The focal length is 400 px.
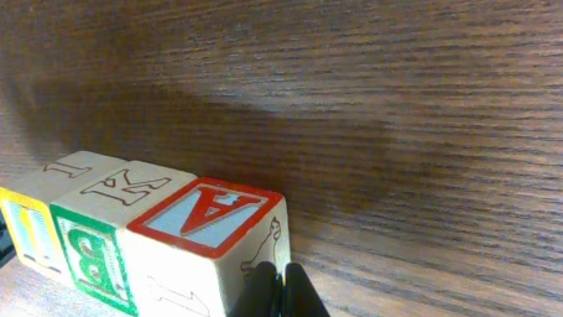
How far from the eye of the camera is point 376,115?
3.37 inches

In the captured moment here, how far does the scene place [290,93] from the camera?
94 mm

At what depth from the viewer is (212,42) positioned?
10.0 cm

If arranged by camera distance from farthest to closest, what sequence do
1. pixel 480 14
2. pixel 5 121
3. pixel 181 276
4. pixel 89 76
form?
pixel 5 121
pixel 89 76
pixel 181 276
pixel 480 14

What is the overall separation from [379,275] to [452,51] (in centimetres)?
5.7

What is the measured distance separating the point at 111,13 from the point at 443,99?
9.3 cm

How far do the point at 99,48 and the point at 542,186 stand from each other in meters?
0.122

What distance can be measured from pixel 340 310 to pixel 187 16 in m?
0.089

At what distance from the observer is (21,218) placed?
0.119 m

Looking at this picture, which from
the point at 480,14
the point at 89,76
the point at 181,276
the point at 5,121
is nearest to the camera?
the point at 480,14

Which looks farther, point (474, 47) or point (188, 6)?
point (188, 6)

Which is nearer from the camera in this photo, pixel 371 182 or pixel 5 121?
pixel 371 182

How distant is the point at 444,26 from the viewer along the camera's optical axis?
72mm

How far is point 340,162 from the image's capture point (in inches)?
3.73

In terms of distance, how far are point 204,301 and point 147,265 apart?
0.054 ft

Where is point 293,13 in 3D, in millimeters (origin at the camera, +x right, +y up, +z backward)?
(3, 32, -86)

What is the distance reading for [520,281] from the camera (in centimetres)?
8.5

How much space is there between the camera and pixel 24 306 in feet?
0.815

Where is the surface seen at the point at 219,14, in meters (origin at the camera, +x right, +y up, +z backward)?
(-0.015, 0.035, -0.095)

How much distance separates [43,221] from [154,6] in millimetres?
67

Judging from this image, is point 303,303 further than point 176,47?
No

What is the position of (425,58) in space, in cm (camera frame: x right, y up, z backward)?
(2.8, 1.9, -7.6)

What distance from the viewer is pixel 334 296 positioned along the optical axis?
0.112 m
